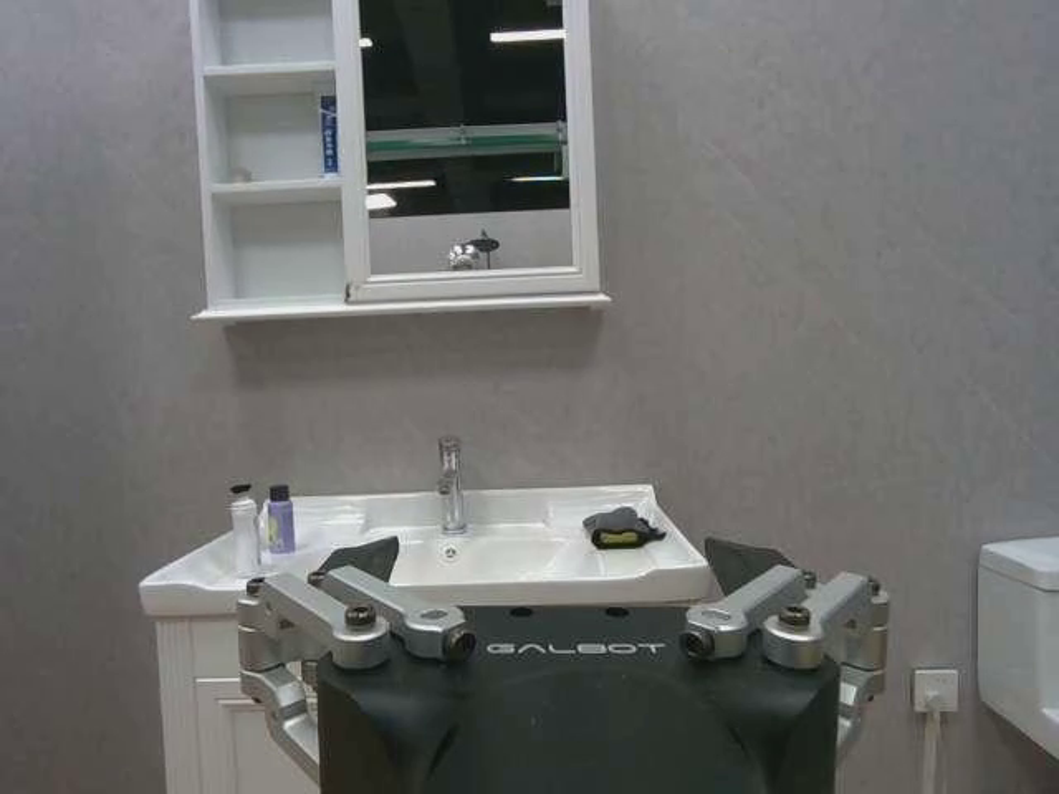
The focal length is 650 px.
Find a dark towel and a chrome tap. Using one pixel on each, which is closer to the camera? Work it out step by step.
Dark towel: pixel (619, 528), depth ≈ 109.0 cm
Chrome tap: pixel (450, 487), depth ≈ 123.2 cm
Comparison: 109.0 < 123.2
Closer to the camera: dark towel
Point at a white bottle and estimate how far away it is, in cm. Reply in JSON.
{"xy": [244, 508], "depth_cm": 100.4}
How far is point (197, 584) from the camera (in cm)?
87.9
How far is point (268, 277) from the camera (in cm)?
128.5
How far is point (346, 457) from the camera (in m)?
1.308
